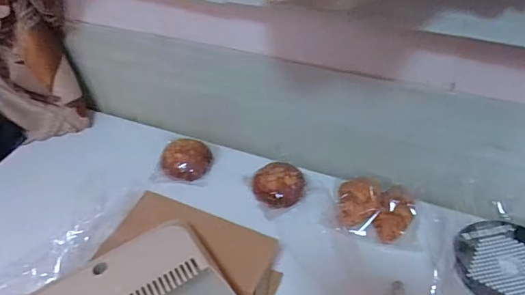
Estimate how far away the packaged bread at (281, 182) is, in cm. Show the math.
Edge pixels: (251, 183), (305, 183)
True size: about 10.8 cm
Size in the image = 305 - 251 = 54 px
Focal length: about 420 px
Distance = focal length * true size / size in the image = 420 * 10.8 / 54 = 84.0 cm
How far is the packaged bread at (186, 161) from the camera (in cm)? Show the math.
Edge pixels: (158, 161), (214, 161)
True size: about 11.9 cm
Size in the image = 214 - 158 = 56 px
Distance = focal length * true size / size in the image = 420 * 11.9 / 56 = 89.2 cm
